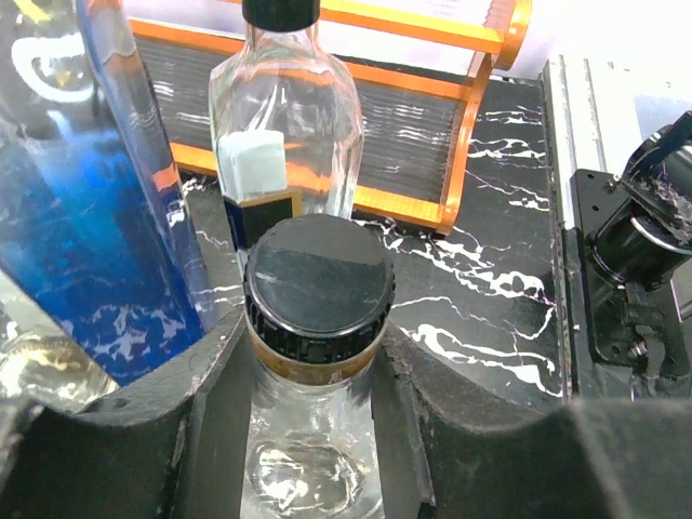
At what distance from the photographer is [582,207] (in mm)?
437

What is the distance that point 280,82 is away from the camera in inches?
7.22

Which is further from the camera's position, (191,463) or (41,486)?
(191,463)

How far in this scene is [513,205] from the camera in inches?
17.41

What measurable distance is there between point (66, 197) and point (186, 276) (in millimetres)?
86

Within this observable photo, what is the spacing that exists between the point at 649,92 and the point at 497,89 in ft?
0.583

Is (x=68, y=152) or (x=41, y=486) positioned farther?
(x=68, y=152)

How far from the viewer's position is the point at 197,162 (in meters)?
0.414

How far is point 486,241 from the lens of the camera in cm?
41.7

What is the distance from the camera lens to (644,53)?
1.818 ft

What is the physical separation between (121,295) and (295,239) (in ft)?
0.466

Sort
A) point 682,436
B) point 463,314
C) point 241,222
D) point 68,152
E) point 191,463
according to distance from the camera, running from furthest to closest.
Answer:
point 463,314
point 241,222
point 68,152
point 191,463
point 682,436

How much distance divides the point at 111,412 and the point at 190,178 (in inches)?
15.36

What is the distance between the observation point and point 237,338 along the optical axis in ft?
0.373

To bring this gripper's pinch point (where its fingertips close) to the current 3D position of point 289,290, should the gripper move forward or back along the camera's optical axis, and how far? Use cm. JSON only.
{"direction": "back", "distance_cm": 6.3}

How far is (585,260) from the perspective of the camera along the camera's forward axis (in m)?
0.406

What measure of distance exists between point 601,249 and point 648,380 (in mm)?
107

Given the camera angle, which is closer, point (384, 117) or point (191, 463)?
point (191, 463)

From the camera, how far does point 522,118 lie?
0.511 meters

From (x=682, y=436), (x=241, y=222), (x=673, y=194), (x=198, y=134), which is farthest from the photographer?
(x=198, y=134)

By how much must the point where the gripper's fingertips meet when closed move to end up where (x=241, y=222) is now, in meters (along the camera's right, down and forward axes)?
(-0.040, -0.037, 0.077)

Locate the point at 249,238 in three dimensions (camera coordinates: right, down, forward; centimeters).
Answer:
(-4.9, -1.1, 23.5)

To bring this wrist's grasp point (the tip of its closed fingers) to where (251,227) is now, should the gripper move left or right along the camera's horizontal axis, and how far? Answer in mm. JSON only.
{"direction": "left", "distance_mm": 36}

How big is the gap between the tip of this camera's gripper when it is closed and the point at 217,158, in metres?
0.095

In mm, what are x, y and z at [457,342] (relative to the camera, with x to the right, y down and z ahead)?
(85, 63, 361)

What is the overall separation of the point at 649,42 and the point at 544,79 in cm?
11.2

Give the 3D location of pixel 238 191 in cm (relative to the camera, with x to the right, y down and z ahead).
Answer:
(-4.9, -3.1, 21.0)
